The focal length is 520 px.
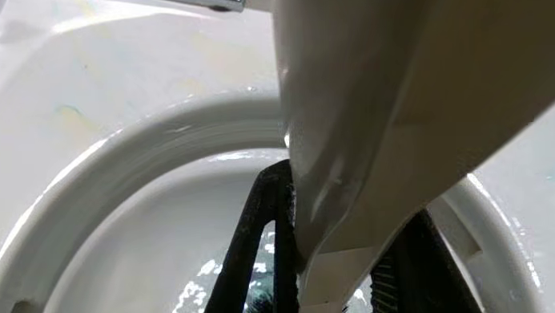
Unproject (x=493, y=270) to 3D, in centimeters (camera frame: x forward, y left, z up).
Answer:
(29.5, -12.6, -6.6)

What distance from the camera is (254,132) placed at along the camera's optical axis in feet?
1.084

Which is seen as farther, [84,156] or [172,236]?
[172,236]

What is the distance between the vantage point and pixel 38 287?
11.44 inches

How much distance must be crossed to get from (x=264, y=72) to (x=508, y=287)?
0.184m

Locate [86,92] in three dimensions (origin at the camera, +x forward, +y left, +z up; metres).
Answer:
(0.294, 0.107, 0.035)

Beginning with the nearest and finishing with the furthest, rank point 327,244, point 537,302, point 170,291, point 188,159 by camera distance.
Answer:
point 327,244, point 537,302, point 188,159, point 170,291

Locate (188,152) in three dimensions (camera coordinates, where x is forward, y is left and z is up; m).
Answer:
(0.332, 0.057, 0.002)

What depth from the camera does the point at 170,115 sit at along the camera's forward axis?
0.295 meters

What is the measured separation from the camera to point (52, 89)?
29.4 centimetres

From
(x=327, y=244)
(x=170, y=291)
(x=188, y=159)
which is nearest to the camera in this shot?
(x=327, y=244)

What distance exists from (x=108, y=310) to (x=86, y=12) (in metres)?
0.192

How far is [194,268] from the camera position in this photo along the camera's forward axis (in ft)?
1.295

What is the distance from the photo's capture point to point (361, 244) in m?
0.090

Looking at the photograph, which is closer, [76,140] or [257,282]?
[257,282]

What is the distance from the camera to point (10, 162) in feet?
0.908

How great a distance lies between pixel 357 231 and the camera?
8.6 centimetres

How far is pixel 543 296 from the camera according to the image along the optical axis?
0.855 feet

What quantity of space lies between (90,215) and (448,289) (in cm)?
26.6

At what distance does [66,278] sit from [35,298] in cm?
2.5

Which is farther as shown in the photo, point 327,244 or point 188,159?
point 188,159

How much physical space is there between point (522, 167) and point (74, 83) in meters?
0.255

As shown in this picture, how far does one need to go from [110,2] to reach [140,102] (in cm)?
7.0
